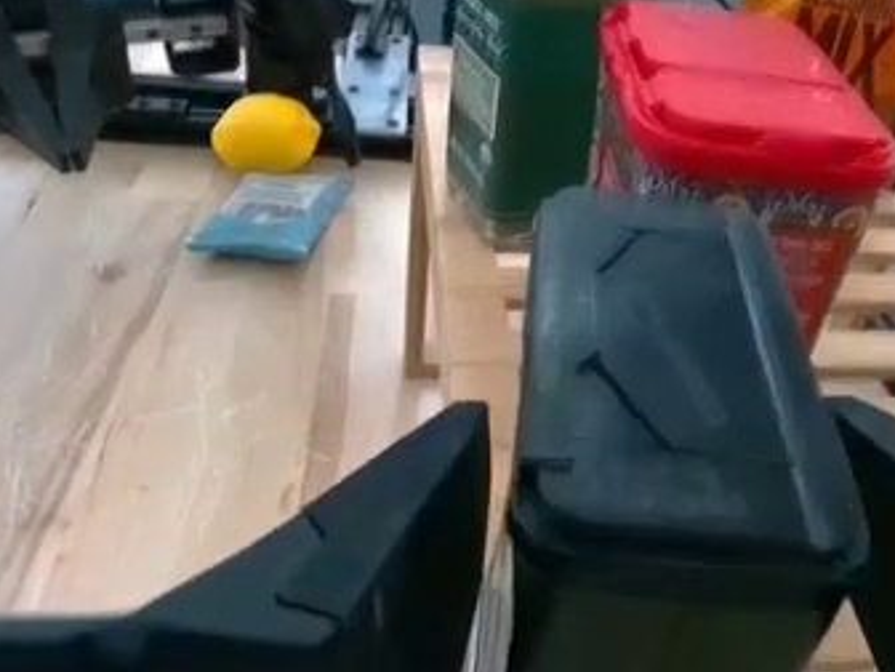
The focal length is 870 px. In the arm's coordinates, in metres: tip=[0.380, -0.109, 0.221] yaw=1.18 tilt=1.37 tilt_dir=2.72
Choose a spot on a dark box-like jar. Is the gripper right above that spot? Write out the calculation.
Dark box-like jar: at (683, 436)
Where the gripper would land: (659, 452)
Gap right in the image ≈ -0.003 m
Gap up in the image ≈ -0.019 m
Image right, in the arm's axes = (cos(yaw), sin(yaw)) = (cos(1.18), sin(1.18)) = (0.381, 0.925)
Image up, in the arm's axes = (-sin(yaw), cos(yaw)) = (-0.925, 0.381)
Move = gap right * image right + gap up * image up = -0.003 * (0.381, 0.925) + (-0.019) * (-0.925, 0.381) = (0.016, -0.010) m
New position = tip + move = (0.380, -0.109) + (0.016, -0.010) = (0.396, -0.119) m
Distance to move = sqrt(0.016^2 + (-0.010)^2) = 0.019 m
Lined up (within 0.02 m)? 0.019 < 0.02, so yes
